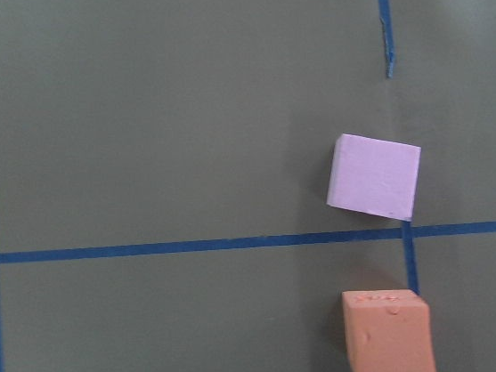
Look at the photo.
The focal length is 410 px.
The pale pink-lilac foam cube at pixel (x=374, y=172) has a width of seven centimetres.
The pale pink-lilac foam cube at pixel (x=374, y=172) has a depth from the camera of thirty-three centimetres.
